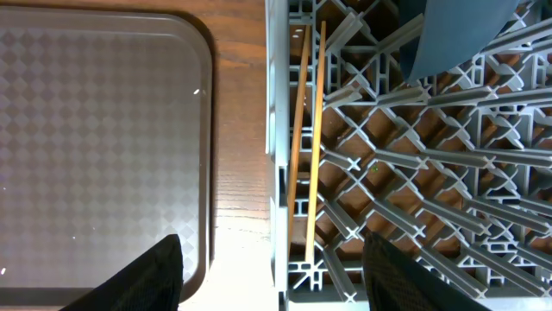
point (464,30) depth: 14 centimeters
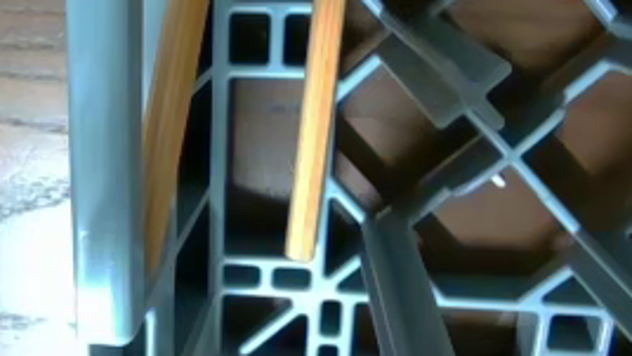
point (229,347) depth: 22 centimeters
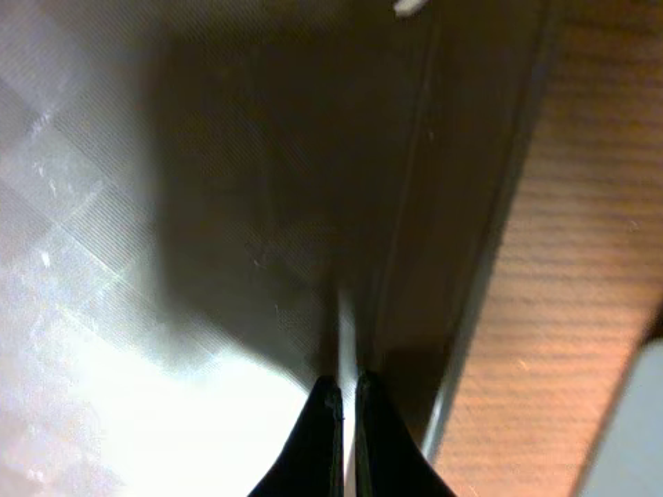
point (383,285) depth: 9 centimeters
